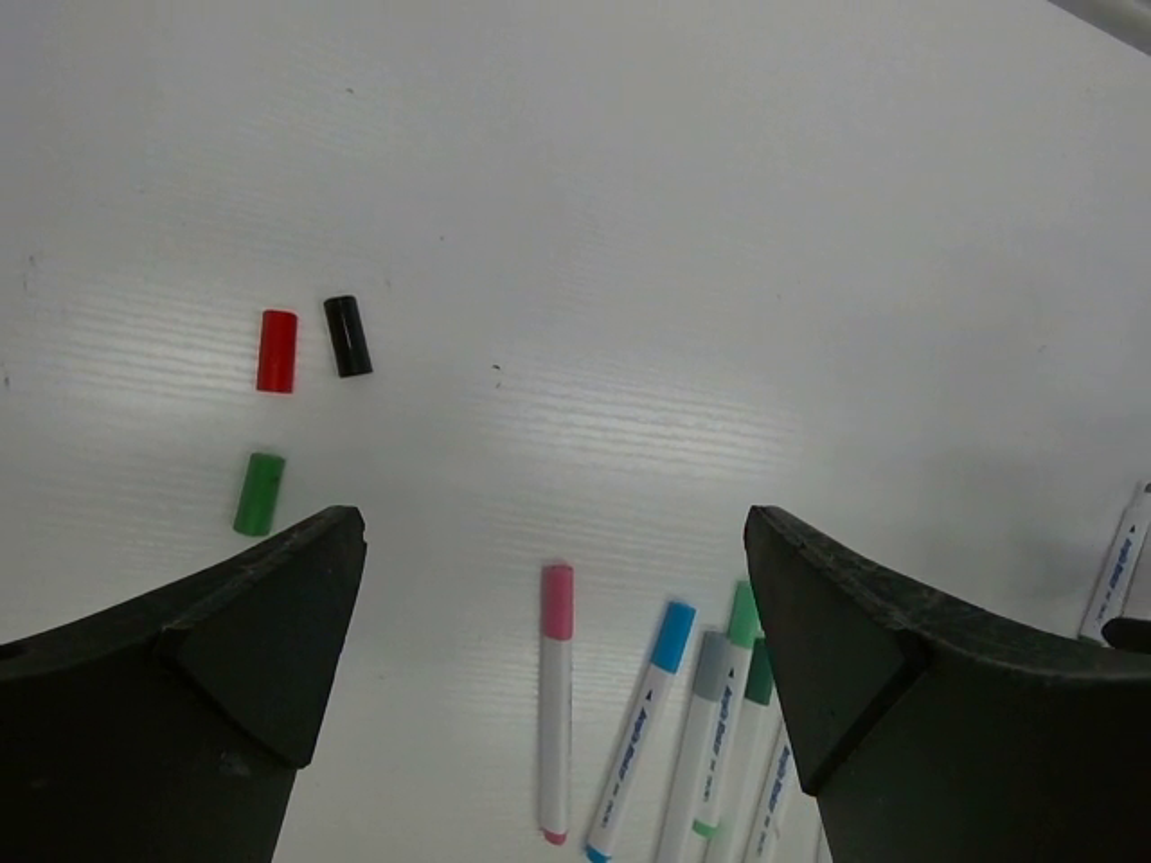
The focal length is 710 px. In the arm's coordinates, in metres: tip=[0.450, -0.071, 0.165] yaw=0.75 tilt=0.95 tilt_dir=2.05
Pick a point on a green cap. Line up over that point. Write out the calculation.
Green cap: at (738, 633)
Where the gripper would land: (442, 484)
Offset right in the image ≈ 0.139 m
Offset up in the image ≈ -0.075 m
Image right, in the arm's axes = (cos(yaw), sin(yaw)) = (cos(0.75), sin(0.75)) = (0.732, 0.682)
Image up, in the arm's axes = (-sin(yaw), cos(yaw)) = (-0.682, 0.732)
Move = offset right × image right + offset up × image up = 0.139 × (0.732, 0.682) + (-0.075) × (-0.682, 0.732) = (0.153, 0.040) m
New position = tip + move = (0.450, -0.071) + (0.153, 0.040) = (0.603, -0.031) m
Length of the move = √(0.153² + 0.040²) = 0.158 m
Lined up already (within 0.02 m)? 0.158 ≥ 0.02, so no
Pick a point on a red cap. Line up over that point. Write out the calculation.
Red cap: at (558, 592)
Where the gripper would land: (442, 484)
Offset right in the image ≈ 0.048 m
Offset up in the image ≈ -0.048 m
Image right, in the arm's axes = (cos(yaw), sin(yaw)) = (cos(0.75), sin(0.75)) = (0.732, 0.682)
Image up, in the arm's axes = (-sin(yaw), cos(yaw)) = (-0.682, 0.732)
Move = offset right × image right + offset up × image up = 0.048 × (0.732, 0.682) + (-0.048) × (-0.682, 0.732) = (0.068, -0.002) m
New position = tip + move = (0.450, -0.071) + (0.068, -0.002) = (0.518, -0.073) m
Length of the move = √(0.068² + (-0.002)²) = 0.068 m
Lined up already (within 0.02 m)? 0.068 ≥ 0.02, so no
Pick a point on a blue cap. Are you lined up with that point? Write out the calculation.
Blue cap: at (680, 615)
Where the gripper would land: (442, 484)
Offset right in the image ≈ 0.108 m
Offset up in the image ≈ -0.063 m
Image right, in the arm's axes = (cos(yaw), sin(yaw)) = (cos(0.75), sin(0.75)) = (0.732, 0.682)
Image up, in the arm's axes = (-sin(yaw), cos(yaw)) = (-0.682, 0.732)
Move = offset right × image right + offset up × image up = 0.108 × (0.732, 0.682) + (-0.063) × (-0.682, 0.732) = (0.122, 0.028) m
New position = tip + move = (0.450, -0.071) + (0.122, 0.028) = (0.572, -0.043) m
Length of the move = √(0.122² + 0.028²) = 0.125 m
Lined up (within 0.02 m)? 0.125 ≥ 0.02, so no
